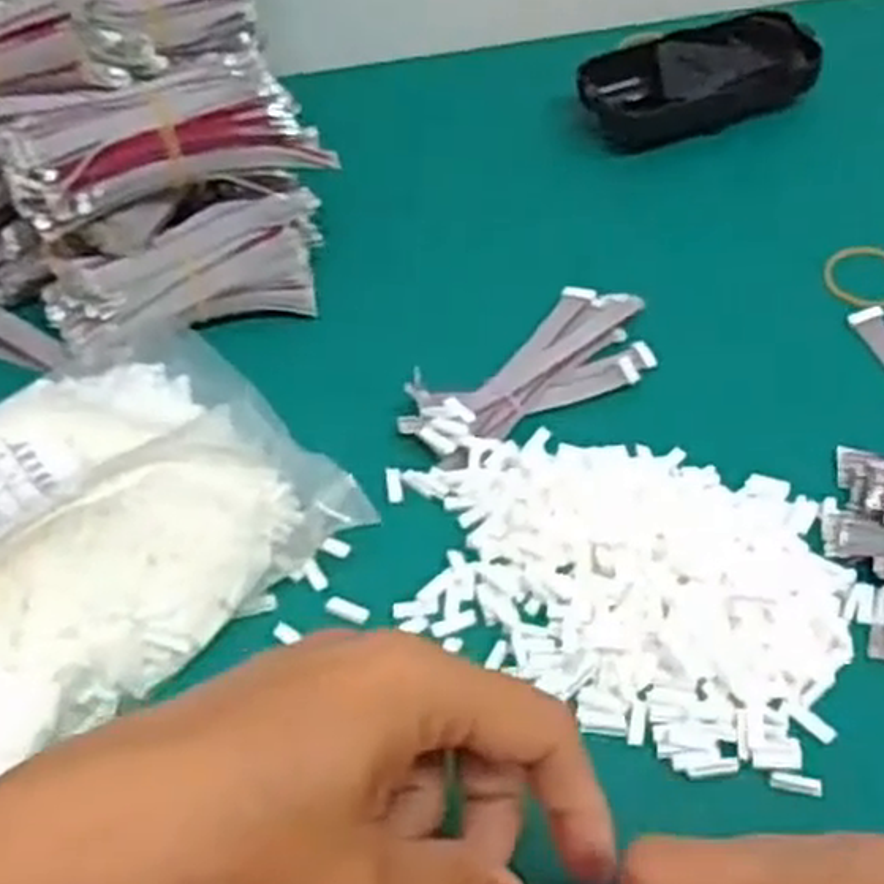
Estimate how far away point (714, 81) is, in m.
0.525
